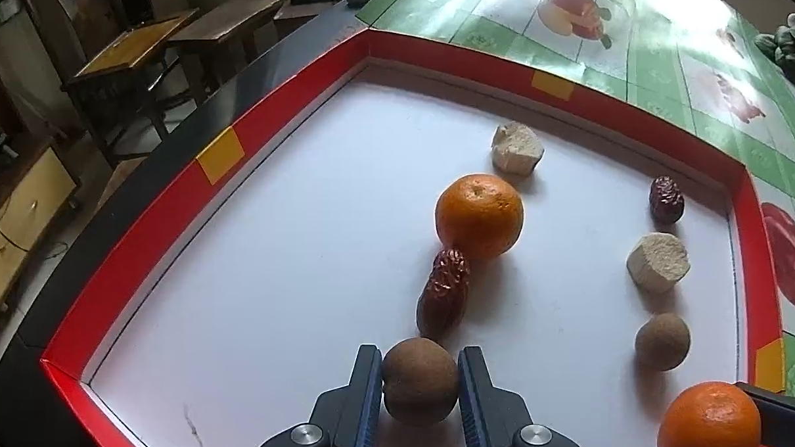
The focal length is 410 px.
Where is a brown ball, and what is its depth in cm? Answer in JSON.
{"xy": [421, 387], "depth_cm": 10.9}
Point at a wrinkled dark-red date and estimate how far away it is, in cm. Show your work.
Location: (444, 292)
Opposite edges: (424, 287), (465, 303)
Apparent size = √((465 − 424)² + (303 − 287)²) = 44 px
Real size ≈ 1.5 cm
Distance = focal length × real size ÷ apparent size = 410 × 1.5 ÷ 44 = 14.0 cm
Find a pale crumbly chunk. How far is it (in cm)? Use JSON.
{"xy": [516, 149], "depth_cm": 18.5}
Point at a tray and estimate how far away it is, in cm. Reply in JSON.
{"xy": [147, 242], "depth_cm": 14.5}
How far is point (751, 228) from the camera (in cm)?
16.7
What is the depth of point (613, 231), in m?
0.178
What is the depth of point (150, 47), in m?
0.935
